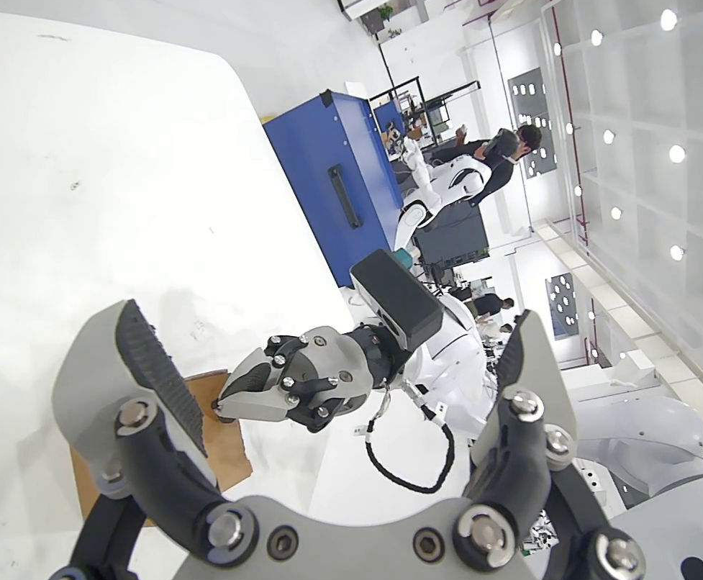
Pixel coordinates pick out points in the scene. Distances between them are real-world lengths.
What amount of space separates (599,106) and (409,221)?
533.0 cm

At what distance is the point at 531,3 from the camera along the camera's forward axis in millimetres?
5939

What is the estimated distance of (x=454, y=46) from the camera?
6.228 m

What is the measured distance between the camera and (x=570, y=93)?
20.010 feet

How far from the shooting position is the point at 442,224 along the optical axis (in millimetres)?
4748

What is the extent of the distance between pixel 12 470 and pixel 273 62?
3.195 m

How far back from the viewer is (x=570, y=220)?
682.9cm

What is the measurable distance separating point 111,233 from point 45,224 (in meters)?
0.054

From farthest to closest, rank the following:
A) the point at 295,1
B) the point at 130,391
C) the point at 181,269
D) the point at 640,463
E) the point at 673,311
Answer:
the point at 673,311, the point at 295,1, the point at 640,463, the point at 181,269, the point at 130,391

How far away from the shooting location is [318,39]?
4114 millimetres

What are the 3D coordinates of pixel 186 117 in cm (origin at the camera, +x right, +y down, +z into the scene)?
(-21.3, -22.3, 44.6)

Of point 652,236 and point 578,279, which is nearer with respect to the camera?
point 652,236

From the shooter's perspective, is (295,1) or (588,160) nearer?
(295,1)

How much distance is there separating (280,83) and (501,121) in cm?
520.9

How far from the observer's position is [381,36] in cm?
639.3

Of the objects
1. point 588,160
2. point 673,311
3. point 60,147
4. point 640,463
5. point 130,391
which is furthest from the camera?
point 588,160

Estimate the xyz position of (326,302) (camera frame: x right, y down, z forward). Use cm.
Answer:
(-5.0, 2.6, 68.8)

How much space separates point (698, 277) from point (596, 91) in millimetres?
3349

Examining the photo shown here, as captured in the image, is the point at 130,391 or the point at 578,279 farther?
the point at 578,279

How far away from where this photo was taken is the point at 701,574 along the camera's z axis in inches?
10.67

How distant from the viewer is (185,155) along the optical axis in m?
0.421

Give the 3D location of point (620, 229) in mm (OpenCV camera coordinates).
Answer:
(4957, -1130, 6173)

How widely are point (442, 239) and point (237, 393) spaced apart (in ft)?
16.019
